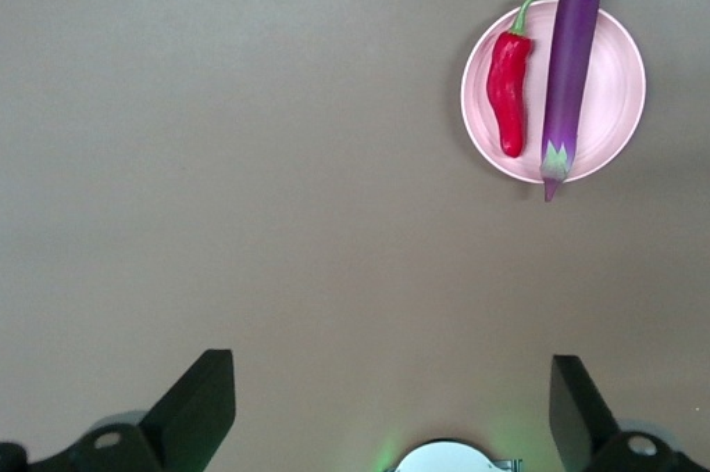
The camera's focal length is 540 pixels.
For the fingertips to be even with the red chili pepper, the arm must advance 39.9 centimetres.
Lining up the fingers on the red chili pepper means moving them 9.8 centimetres right and 16.7 centimetres up.
